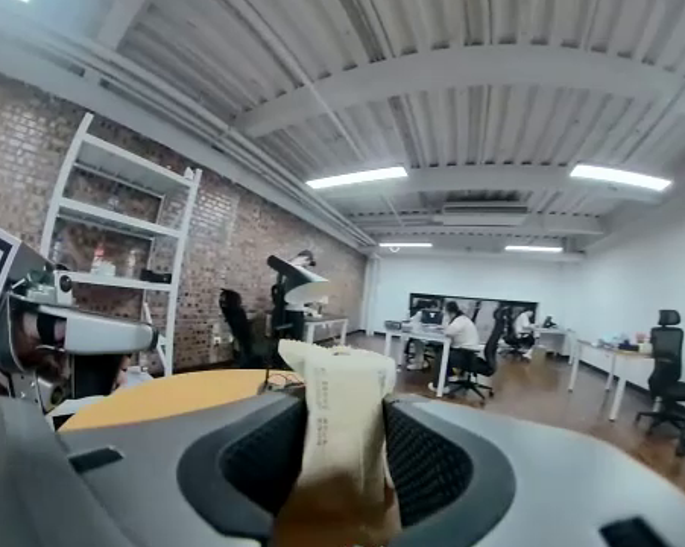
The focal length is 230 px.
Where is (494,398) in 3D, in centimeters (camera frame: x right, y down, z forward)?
(178.6, 147.2, 218.7)

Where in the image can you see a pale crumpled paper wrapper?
(339, 411)

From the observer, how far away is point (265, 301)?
3.173 m

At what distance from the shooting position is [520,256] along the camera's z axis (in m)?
4.291

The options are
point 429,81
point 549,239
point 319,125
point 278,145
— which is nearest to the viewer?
point 429,81

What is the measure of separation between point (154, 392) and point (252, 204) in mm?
2753

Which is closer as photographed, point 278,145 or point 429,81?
point 429,81

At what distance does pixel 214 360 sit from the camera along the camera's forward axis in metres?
2.409

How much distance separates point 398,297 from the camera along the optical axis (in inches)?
216.71

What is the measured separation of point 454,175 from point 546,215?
2412 mm

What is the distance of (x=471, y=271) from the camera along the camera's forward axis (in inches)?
187.21

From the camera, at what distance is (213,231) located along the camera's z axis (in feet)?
7.877

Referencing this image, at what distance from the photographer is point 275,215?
10.796ft

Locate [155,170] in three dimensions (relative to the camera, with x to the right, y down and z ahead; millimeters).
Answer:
(-1315, -728, 1288)

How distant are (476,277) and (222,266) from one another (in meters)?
4.923

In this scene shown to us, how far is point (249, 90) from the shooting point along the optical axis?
180.0cm

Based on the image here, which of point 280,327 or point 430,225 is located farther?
point 430,225

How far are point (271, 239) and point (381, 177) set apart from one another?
6.026 ft
